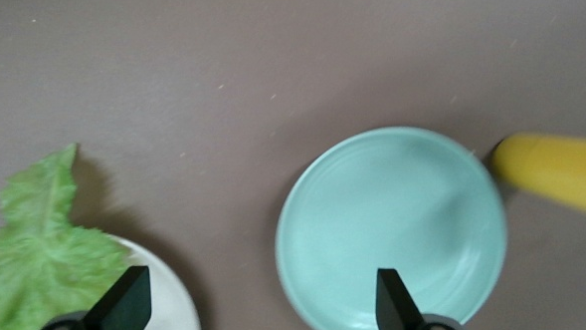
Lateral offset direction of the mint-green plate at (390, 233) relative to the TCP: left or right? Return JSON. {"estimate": "right"}
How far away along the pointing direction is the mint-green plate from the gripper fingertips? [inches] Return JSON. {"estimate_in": 7.2}
